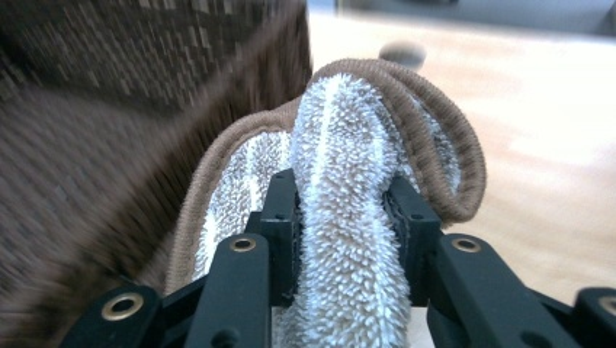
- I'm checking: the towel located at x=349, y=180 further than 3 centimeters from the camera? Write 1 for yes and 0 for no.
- 1
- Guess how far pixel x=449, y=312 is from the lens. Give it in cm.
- 6.6 centimeters
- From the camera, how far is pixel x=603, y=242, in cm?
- 19.3 centimeters
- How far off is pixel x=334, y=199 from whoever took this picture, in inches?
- 3.2 inches
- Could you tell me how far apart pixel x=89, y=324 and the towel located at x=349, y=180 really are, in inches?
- 2.4 inches
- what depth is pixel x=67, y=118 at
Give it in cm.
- 32.2 centimeters
